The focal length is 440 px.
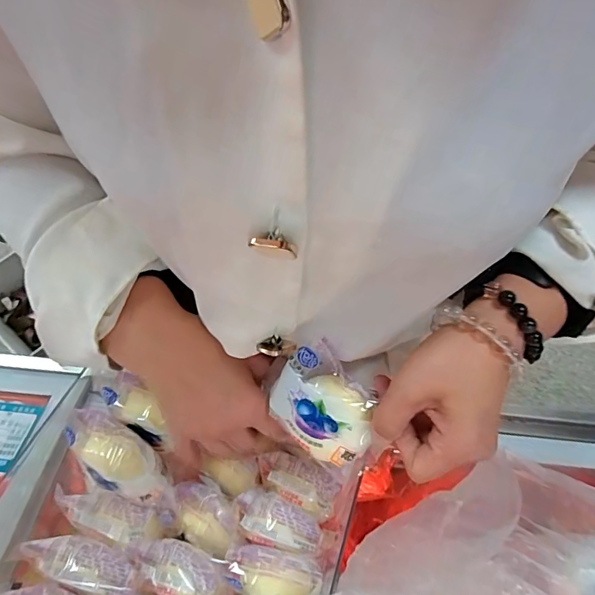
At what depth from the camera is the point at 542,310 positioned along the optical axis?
10.65 inches

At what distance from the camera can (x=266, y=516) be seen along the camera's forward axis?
1.180 ft

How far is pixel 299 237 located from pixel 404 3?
96mm

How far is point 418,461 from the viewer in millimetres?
260

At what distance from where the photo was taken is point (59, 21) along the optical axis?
0.176 m

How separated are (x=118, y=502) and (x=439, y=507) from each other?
0.263 m

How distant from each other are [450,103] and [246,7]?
80 mm

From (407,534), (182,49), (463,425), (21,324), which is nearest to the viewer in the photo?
(182,49)

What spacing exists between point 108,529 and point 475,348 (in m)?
0.311

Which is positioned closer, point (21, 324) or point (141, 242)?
point (141, 242)

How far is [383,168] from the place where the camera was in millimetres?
174

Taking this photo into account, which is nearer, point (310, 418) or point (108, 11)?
point (108, 11)

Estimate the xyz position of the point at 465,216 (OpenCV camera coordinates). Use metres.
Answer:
(0.073, -0.035, 0.189)

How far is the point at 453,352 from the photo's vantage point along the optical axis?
26.2 cm

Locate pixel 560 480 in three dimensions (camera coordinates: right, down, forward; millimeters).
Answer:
(259, 180, 432)

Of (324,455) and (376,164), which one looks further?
(324,455)

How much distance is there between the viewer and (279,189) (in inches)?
7.25

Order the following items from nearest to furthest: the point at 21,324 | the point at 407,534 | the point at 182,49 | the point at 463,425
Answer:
the point at 182,49, the point at 463,425, the point at 407,534, the point at 21,324

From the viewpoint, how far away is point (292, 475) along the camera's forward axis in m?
0.381

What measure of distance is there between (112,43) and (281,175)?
3.21 inches

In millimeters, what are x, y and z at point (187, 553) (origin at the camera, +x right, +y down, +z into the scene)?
(-87, 202, 346)

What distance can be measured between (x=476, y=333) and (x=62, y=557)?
344 mm

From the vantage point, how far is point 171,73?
6.61 inches
